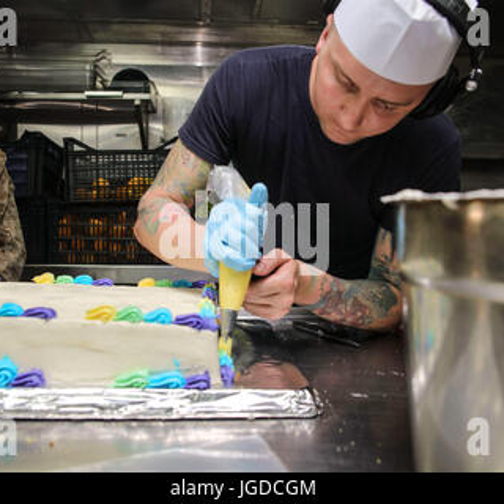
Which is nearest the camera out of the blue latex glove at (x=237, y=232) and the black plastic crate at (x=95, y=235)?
The blue latex glove.
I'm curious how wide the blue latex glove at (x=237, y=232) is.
9cm.
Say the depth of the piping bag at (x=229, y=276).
101cm.
